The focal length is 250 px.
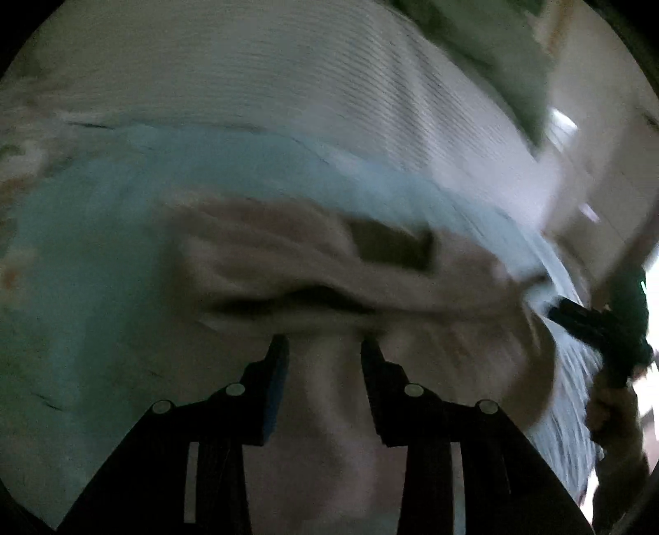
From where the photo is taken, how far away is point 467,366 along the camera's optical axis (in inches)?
8.49

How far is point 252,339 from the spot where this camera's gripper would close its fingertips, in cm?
7.0

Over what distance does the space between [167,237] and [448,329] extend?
28.6 centimetres

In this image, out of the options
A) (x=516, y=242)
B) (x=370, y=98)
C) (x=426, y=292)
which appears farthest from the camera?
(x=516, y=242)

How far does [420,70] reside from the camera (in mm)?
299

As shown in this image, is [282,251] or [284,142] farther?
[284,142]

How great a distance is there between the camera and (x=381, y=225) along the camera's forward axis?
0.971 ft

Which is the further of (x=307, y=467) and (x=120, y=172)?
(x=120, y=172)

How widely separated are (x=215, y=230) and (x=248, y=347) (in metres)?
0.107

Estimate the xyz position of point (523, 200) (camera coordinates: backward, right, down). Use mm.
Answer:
(-554, 578, -221)

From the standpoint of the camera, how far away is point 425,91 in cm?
32.7

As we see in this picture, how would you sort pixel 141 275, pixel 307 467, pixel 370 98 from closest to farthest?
pixel 307 467
pixel 141 275
pixel 370 98

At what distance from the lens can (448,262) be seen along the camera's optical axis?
316 millimetres

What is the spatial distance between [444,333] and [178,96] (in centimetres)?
45.2

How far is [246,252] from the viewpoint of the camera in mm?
206

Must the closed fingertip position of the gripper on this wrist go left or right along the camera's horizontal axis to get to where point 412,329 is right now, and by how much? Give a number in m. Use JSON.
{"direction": "right", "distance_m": 0.082}

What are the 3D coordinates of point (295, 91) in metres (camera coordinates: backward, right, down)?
(-0.293, -0.041, -0.263)

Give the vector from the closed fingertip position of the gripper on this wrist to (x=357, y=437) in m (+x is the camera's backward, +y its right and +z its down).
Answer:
(-0.015, 0.022, 0.073)

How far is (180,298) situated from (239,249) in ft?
0.211

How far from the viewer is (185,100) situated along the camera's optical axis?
0.257m

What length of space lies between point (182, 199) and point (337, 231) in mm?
166

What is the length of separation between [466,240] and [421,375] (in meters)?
0.253

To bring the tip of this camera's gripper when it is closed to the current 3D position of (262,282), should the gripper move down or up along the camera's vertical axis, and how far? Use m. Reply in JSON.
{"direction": "up", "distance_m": 0.030}

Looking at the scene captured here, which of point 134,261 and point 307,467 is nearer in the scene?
point 307,467

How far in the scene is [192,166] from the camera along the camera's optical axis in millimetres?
251

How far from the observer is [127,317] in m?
0.146

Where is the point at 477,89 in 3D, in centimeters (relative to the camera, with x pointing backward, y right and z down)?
(-33.3, 30.1, -36.7)
